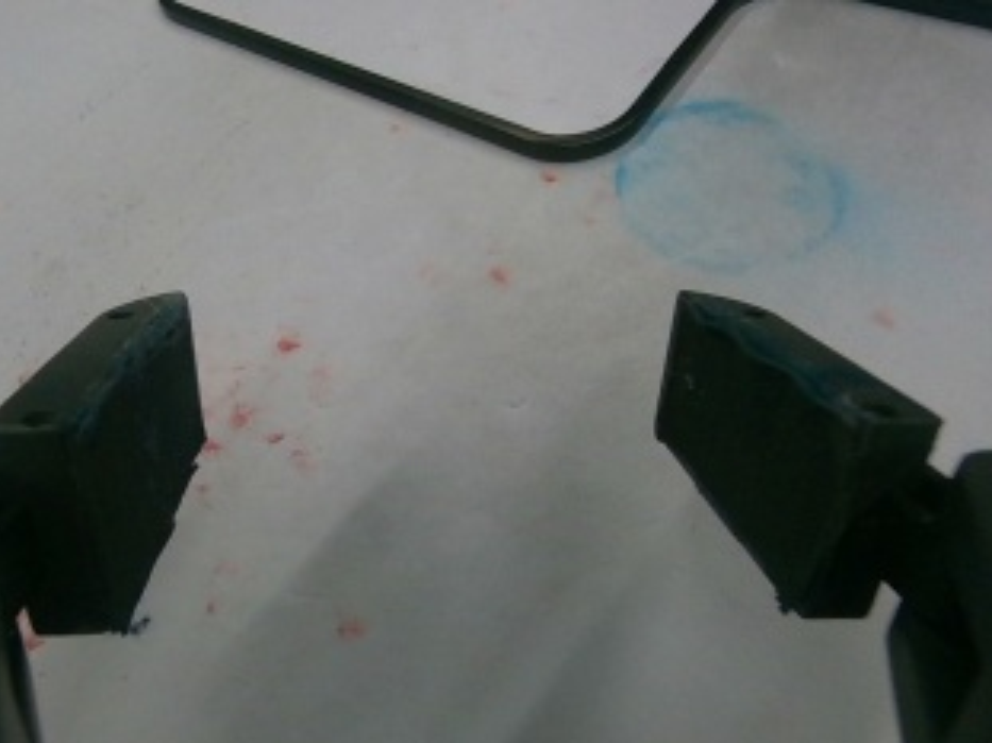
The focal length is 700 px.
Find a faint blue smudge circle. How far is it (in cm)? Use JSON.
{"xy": [732, 196], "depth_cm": 14.5}
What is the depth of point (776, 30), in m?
0.166
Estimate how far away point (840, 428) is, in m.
0.070
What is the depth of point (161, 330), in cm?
9.8
